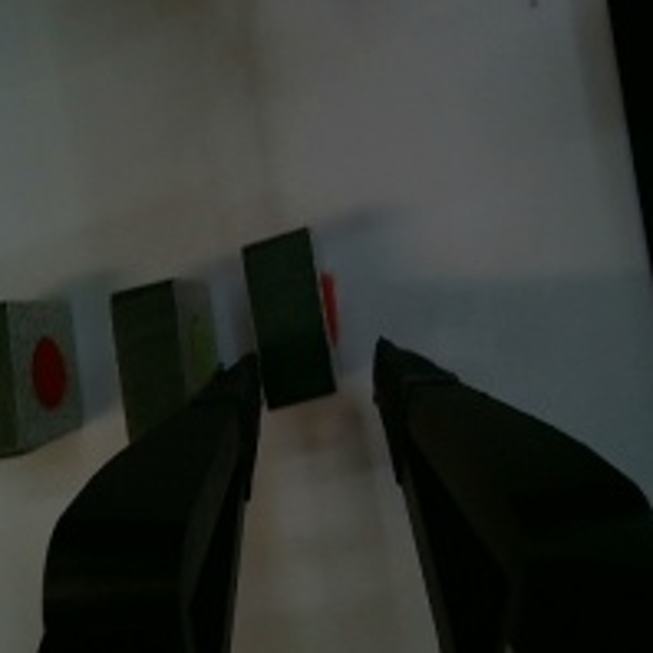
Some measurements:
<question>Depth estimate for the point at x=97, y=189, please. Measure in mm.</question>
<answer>183 mm</answer>
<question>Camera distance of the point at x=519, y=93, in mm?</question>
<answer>175 mm</answer>
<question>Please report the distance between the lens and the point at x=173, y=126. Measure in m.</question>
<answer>0.181 m</answer>
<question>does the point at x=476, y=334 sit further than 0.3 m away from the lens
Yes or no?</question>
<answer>No</answer>
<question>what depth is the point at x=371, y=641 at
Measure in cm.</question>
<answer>18.4 cm</answer>
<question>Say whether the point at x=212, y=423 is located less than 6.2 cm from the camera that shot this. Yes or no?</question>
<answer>No</answer>
